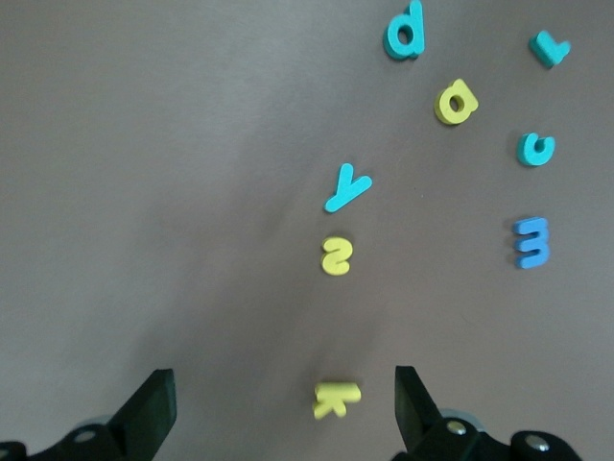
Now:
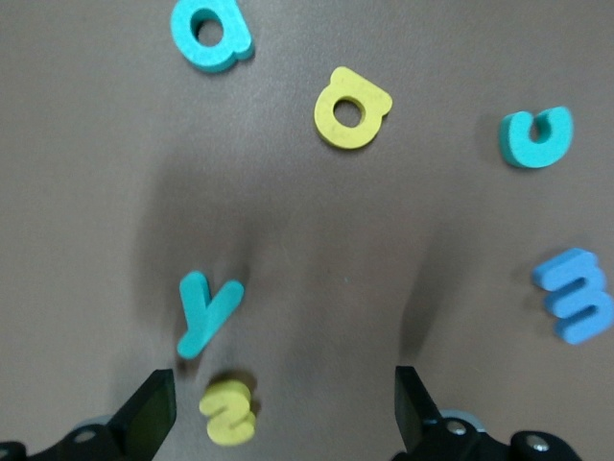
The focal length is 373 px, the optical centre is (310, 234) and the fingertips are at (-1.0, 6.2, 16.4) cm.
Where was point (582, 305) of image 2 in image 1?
[534, 248]
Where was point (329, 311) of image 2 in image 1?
[408, 213]
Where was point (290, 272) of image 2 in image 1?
[396, 182]
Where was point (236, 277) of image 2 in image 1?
[368, 175]
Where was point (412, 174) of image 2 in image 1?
[472, 149]
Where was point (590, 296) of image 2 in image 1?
[539, 243]
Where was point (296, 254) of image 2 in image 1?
[401, 174]
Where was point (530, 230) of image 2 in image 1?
[518, 200]
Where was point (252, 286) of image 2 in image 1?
[376, 183]
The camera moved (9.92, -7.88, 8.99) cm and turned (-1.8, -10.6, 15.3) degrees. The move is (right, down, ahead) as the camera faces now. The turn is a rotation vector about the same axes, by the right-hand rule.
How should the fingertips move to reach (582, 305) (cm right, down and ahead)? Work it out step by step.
Same point in image 1: (534, 248)
Lens distortion: small
Without the rotation = (534, 248) rotated by (1.8, 10.6, -15.3) degrees = (634, 159)
Disparity in y = 159 - 305 = -146 px
Pixels from centre = 159 - 234 = -75 px
Depth = (focal length × move down - pixels from centre × move ahead) / disparity = (373 × (-7.88) - (-75) × 8.99) / (-146) = (-2939.24 - (-674.25)) / (-146) = -2264.99 / (-146) = 15.5 cm
Right of the camera ≈ 11.5 cm
Down from the camera ≈ 3.0 cm
From the fingertips = (right, down, depth) - fingertips = (11.5, 3.0, 15.5) - (-1.0, 6.2, 16.4) = (12.5, -3.2, -0.9) cm
Is that point where the fingertips would close? no
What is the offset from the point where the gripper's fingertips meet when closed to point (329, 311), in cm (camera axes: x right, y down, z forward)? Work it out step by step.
Same point in image 1: (408, 213)
Lens distortion: small
Without the rotation = (408, 213) rotated by (1.8, 10.6, -15.3) degrees = (475, 163)
Disparity in y = 163 - 311 = -148 px
Pixels from centre = 163 - 234 = -71 px
Depth = (focal length × move down - pixels from centre × move ahead) / disparity = (373 × (-7.88) - (-71) × 8.99) / (-148) = (-2939.24 - (-638.29)) / (-148) = -2300.95 / (-148) = 15.5 cm
Right of the camera = (x - centre x) × depth / focal length = (329 - 310) × 15.5 / 373 = 0.8 cm
Down from the camera = (y - centre y) × depth / focal length = (311 - 234) × 15.5 / 373 = 3.2 cm
From the fingertips = (right, down, depth) - fingertips = (0.8, 3.2, 15.5) - (-1.0, 6.2, 16.4) = (1.8, -3.0, -0.9) cm
Is that point where the fingertips would close? no
